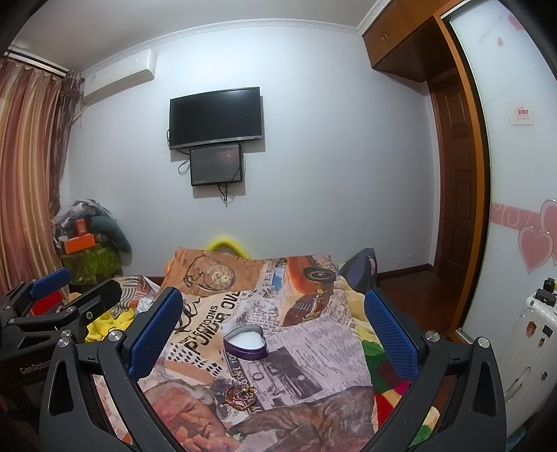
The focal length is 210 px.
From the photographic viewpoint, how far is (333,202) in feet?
5.508

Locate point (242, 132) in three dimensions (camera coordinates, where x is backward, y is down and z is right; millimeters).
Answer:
(-1465, -715, -218)

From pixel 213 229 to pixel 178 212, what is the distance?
327mm

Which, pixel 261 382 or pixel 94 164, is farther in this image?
pixel 94 164

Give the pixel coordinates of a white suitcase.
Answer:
[529,334]

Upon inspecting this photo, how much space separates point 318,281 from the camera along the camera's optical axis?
0.856 m

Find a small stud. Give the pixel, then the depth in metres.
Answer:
(277, 392), 0.305 metres

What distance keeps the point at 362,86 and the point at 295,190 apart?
116.5 centimetres

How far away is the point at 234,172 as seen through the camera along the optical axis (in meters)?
1.519

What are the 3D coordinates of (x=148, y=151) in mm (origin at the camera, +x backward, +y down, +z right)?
(-1505, -657, -1028)

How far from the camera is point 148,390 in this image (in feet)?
0.857

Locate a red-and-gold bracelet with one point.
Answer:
[240, 394]

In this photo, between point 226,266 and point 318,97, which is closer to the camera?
point 226,266

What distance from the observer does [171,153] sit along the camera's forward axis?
1527 mm

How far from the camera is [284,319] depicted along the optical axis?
0.561 metres

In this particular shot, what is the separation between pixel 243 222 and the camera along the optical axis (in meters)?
1.674

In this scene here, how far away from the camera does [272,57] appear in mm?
1397

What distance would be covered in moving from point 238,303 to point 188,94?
1.676m

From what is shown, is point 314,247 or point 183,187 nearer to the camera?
point 183,187

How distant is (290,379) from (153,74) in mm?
2240
